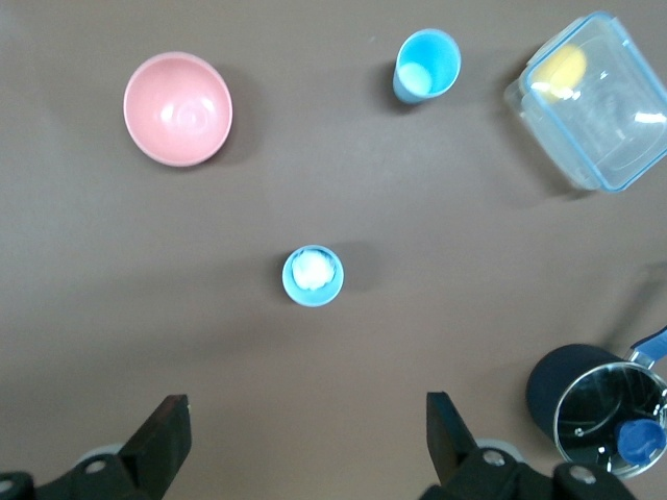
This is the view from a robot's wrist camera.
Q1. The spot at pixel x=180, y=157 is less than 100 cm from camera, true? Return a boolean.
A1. True

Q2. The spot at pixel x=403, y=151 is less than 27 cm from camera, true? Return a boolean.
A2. False

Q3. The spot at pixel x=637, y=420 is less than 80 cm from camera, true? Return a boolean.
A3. True

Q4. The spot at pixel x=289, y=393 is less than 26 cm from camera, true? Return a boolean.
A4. False

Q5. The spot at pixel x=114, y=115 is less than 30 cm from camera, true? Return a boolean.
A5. False

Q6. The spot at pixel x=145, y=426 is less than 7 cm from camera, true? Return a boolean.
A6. False

